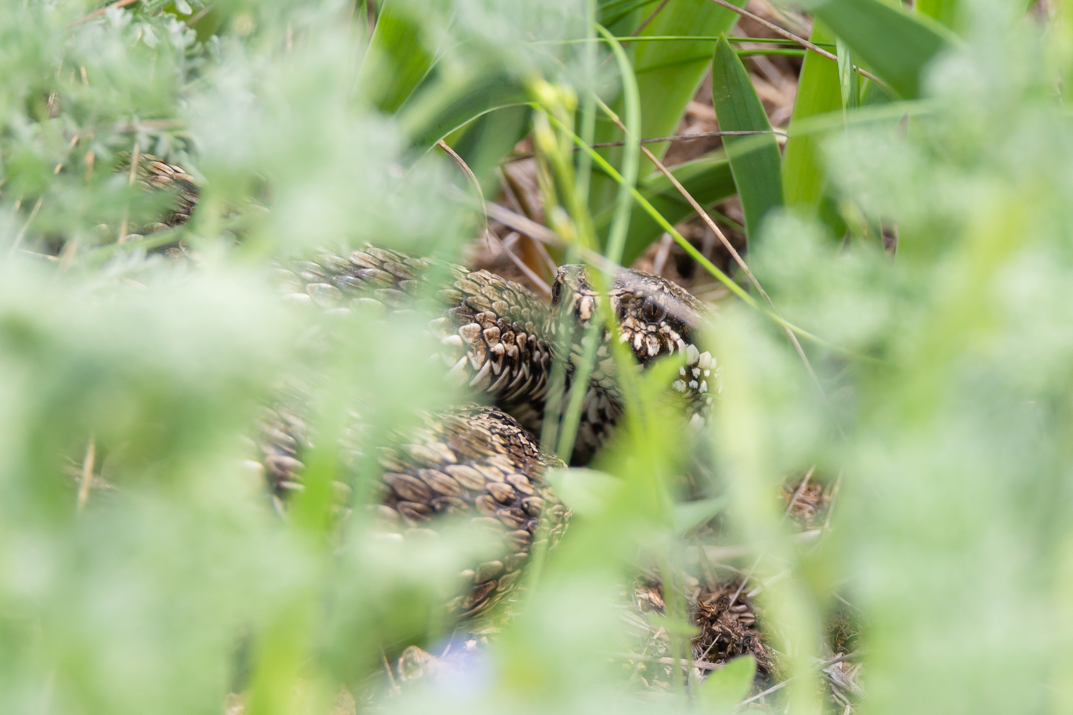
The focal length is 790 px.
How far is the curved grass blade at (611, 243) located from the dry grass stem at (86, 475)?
Looks like 4.4 inches.

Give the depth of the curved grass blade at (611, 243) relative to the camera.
6.2 inches, roughly.

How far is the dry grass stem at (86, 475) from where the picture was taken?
6.1 inches.

